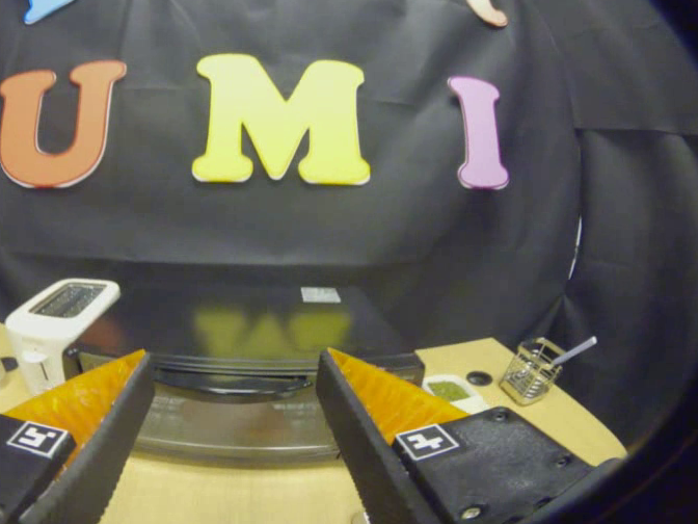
Locate a toaster oven with one point. (Use 'n/a' if it's out of view.) (245, 335)
Seen from the camera, which is farther off, the small white dish or the spot at (344, 430)? (Use 'n/a' if it's out of view.) small white dish
